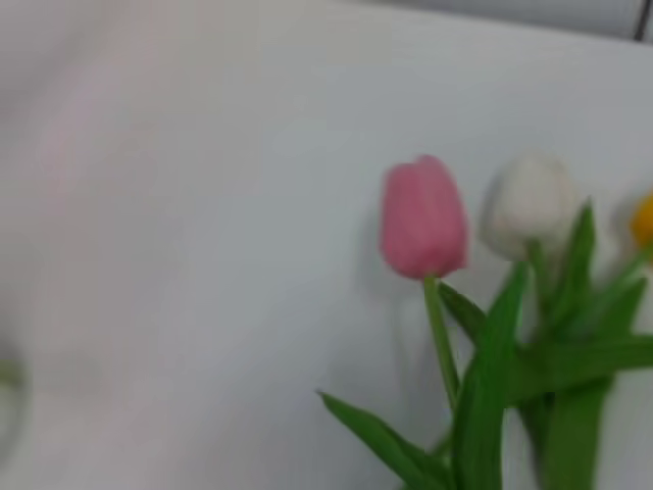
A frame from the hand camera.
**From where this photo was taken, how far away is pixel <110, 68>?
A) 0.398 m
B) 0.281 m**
A

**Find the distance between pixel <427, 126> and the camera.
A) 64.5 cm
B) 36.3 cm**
B

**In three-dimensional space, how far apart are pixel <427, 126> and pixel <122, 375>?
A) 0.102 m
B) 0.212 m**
B

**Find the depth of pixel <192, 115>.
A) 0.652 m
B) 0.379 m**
B

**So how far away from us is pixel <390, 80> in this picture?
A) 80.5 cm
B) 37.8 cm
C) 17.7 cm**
B

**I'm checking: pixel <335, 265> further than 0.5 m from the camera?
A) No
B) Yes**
A

